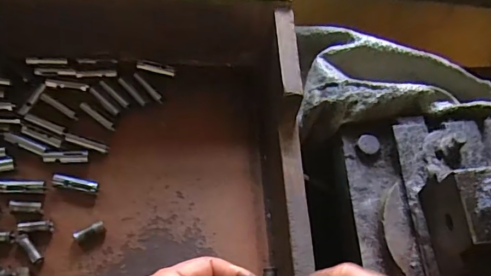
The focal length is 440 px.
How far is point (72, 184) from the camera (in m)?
0.37
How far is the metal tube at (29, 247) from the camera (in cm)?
34.7
